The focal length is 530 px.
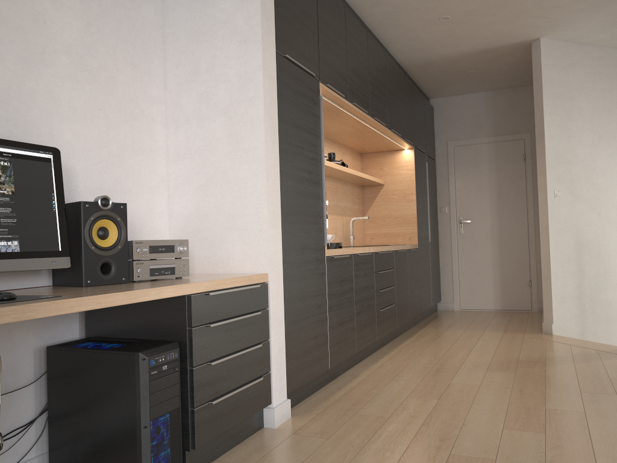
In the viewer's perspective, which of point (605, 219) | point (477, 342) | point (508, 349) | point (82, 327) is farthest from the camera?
point (605, 219)

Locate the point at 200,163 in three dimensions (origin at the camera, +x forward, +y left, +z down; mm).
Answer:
(2788, 564, -357)

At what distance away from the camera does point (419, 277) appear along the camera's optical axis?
18.6ft

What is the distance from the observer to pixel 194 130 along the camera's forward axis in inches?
110

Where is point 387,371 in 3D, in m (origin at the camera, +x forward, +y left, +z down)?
(3.65, -0.54, 0.96)

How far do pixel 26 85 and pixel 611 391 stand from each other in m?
3.30

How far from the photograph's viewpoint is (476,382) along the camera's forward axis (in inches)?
130

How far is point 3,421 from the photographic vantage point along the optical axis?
1.96 metres

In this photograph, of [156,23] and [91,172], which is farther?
[156,23]

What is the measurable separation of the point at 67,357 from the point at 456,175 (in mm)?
5605

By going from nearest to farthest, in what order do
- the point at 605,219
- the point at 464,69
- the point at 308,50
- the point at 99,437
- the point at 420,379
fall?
1. the point at 99,437
2. the point at 308,50
3. the point at 420,379
4. the point at 605,219
5. the point at 464,69

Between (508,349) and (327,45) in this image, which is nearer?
(327,45)

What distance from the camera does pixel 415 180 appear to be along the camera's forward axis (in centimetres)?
571

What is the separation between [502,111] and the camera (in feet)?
21.4

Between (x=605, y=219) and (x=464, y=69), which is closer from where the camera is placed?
(x=605, y=219)

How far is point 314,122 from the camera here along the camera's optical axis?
3.23m

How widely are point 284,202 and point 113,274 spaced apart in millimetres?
1002

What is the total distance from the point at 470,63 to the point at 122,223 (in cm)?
449

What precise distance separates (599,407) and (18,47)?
10.3 feet

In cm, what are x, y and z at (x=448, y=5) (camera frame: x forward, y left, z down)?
(414, -108, -175)

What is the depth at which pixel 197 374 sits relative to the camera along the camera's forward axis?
6.77 ft

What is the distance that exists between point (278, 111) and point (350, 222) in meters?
2.61

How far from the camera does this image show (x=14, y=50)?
6.78 feet
